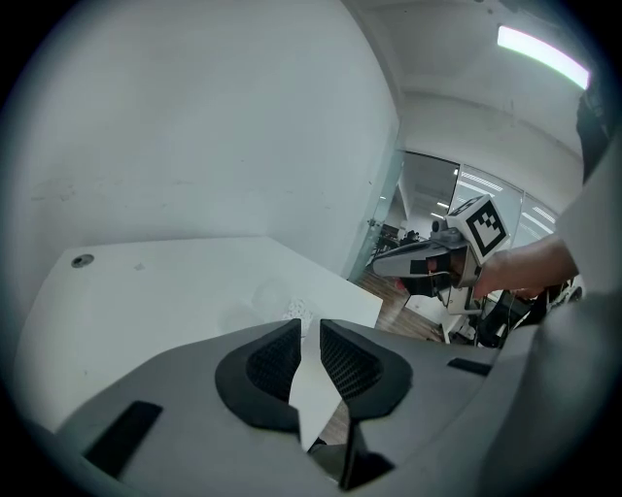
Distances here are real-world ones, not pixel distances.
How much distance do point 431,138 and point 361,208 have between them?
174.0 cm

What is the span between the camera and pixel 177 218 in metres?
0.388

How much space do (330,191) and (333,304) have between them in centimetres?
82.0

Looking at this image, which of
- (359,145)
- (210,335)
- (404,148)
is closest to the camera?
(210,335)

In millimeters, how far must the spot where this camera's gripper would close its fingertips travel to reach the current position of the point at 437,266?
158

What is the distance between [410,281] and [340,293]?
244 millimetres

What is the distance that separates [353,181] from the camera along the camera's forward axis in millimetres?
1145

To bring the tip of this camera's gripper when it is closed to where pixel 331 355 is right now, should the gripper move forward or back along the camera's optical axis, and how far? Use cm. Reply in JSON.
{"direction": "back", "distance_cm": 2.2}

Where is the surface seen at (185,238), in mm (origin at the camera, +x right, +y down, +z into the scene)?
(-459, -34, 430)

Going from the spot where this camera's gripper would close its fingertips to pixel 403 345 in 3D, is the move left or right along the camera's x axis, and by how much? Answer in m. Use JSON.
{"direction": "right", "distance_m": 0.041}

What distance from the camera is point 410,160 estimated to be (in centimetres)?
225.4

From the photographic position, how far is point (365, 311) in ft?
1.240

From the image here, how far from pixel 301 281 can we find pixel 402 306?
226.5cm

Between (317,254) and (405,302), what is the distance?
1.829 m

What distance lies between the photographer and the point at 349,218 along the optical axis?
1.364 meters

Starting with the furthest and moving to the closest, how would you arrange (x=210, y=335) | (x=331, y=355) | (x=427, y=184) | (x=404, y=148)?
(x=427, y=184), (x=404, y=148), (x=210, y=335), (x=331, y=355)

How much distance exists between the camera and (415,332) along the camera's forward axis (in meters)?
1.466

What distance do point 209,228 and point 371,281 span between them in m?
2.620

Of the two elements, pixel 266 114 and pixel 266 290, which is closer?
pixel 266 290

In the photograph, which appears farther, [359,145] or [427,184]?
[427,184]

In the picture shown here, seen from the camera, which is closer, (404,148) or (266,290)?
(266,290)

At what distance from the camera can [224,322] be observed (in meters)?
0.213

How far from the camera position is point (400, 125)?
137.2 centimetres

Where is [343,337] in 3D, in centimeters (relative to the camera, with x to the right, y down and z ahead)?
(1.8, 5.3, 7.8)

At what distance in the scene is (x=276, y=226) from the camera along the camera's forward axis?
2.452 feet

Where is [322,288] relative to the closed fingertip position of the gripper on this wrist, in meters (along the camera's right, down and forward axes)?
(0.020, 0.069, 0.317)

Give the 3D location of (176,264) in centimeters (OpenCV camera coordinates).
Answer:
(-33.8, 4.2, 28.6)
